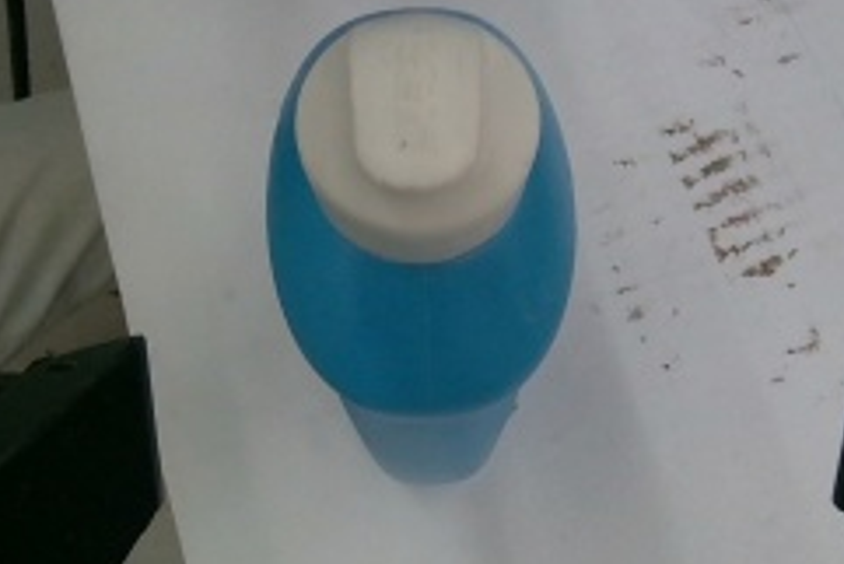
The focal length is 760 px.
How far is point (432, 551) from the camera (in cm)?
26.7
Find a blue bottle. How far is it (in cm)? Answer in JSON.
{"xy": [418, 176], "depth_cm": 8.9}
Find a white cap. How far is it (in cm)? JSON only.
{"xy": [418, 106], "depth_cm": 9.1}
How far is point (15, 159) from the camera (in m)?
0.446
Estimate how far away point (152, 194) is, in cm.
30.2
